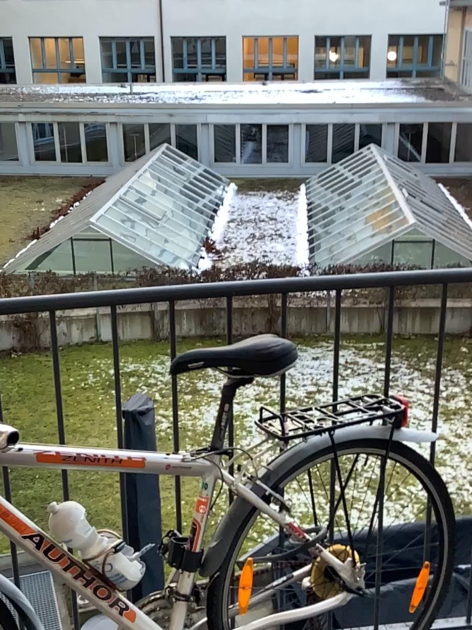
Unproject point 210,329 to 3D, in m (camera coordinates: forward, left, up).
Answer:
(1.87, 0.06, -0.03)

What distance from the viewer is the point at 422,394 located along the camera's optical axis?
2.01 metres

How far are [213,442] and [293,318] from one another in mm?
345

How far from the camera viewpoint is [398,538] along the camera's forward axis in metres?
2.13

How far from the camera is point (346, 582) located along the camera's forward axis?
6.70ft

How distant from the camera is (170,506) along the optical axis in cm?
177

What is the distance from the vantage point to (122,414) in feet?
5.59

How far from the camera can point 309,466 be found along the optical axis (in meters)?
1.92

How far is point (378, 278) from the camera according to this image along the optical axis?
6.24 ft

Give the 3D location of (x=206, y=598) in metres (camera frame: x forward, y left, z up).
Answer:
(1.87, 0.07, -0.62)

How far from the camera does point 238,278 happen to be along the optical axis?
1858 mm

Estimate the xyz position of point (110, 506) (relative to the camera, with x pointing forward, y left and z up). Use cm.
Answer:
(172, 25, -39)

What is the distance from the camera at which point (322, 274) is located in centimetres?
191
